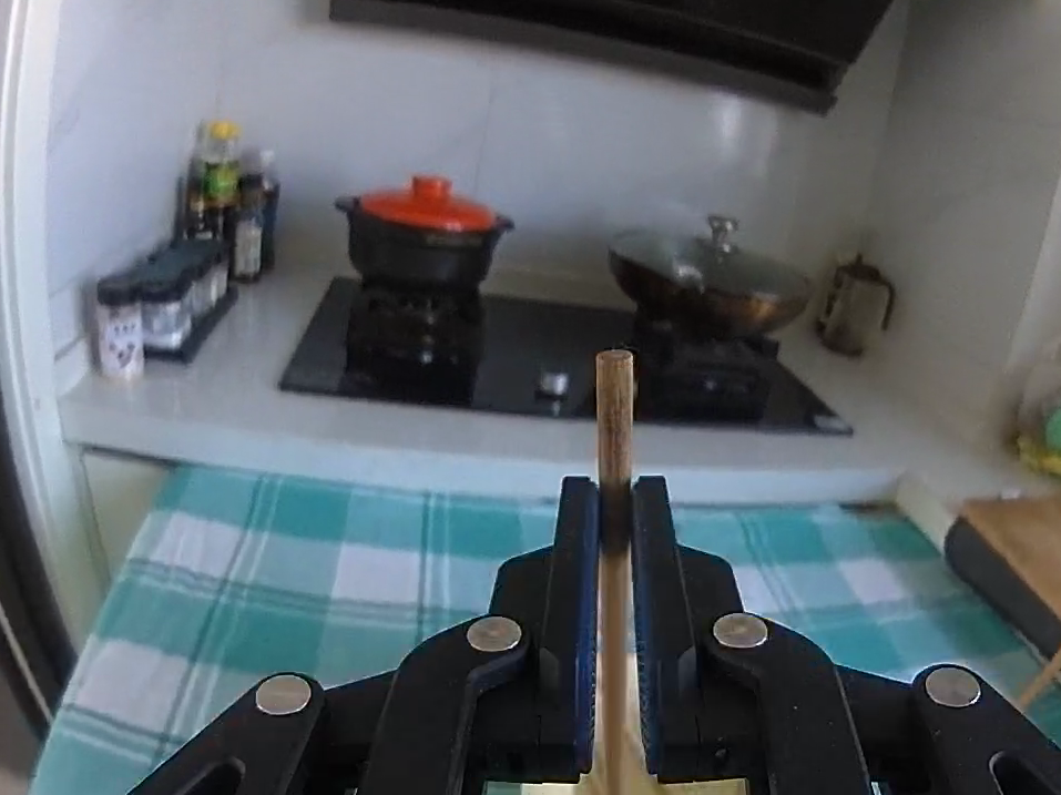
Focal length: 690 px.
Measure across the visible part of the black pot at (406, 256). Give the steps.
Physical size: about 19.6 cm
Opposite edges: (348, 238), (492, 258)
Apparent size = sqrt((492 - 348)^2 + (258 - 238)^2) = 145 px
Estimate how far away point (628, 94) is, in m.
1.16
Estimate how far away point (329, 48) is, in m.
1.02
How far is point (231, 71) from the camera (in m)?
0.98
